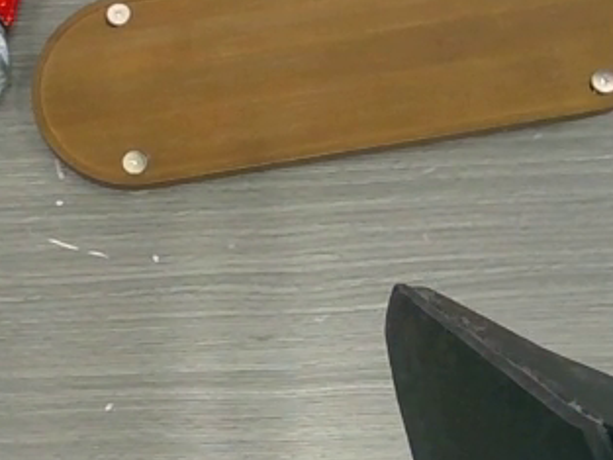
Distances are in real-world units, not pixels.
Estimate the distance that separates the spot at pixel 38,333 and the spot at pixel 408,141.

approx. 19.5 cm

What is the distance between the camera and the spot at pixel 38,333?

approx. 38.7 cm

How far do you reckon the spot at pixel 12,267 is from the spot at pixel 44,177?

approx. 4.8 cm

